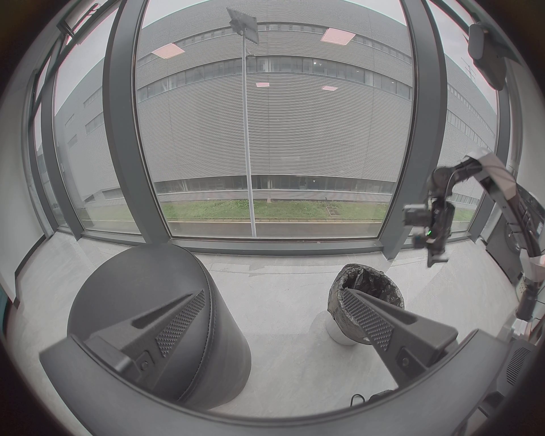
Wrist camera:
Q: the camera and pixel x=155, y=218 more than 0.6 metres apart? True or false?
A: True.
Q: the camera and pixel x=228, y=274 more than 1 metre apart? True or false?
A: False.
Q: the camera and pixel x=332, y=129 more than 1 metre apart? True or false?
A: False.
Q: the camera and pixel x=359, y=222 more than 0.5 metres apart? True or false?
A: True.
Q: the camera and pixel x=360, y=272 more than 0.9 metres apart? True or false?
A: False.
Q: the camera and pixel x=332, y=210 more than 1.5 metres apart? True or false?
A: False.
